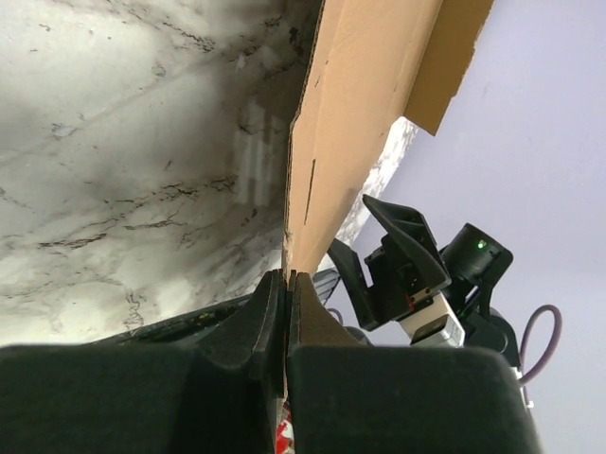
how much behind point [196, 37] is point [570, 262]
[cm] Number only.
55

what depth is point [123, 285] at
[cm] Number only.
21

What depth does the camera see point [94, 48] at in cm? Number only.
12

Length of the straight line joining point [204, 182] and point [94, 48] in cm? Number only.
10

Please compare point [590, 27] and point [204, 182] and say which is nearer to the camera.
point [204, 182]

